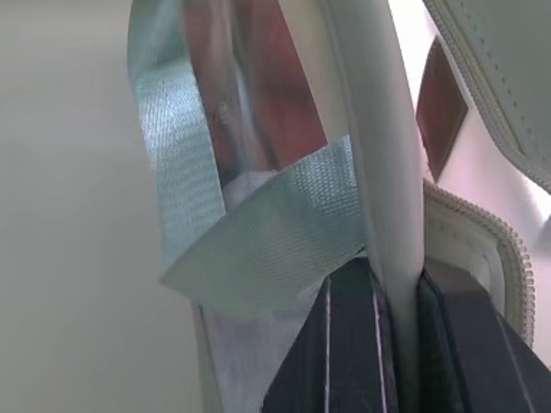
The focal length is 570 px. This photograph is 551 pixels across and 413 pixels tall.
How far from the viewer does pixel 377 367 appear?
0.063 m

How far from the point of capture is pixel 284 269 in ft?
0.381

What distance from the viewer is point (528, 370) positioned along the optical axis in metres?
0.062

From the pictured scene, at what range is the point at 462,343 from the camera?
64mm

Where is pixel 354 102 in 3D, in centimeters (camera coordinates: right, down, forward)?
(1.2, -1.5, 8.4)

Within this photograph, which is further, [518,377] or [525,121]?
[525,121]

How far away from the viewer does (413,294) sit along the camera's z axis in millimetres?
78

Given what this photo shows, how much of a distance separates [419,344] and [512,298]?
2.5 cm

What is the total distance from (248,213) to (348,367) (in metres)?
0.058

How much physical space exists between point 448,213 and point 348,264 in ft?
0.075

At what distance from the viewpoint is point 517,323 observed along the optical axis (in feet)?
0.293

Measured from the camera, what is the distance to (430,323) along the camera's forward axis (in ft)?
0.232

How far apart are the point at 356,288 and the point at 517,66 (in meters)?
0.066

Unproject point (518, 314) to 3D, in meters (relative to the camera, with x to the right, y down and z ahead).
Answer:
(0.040, 0.018, 0.089)

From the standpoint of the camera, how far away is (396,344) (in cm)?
7.6

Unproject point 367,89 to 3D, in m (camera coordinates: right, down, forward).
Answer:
(0.014, -0.017, 0.083)

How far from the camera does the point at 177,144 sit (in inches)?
7.51

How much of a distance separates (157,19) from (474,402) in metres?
0.186
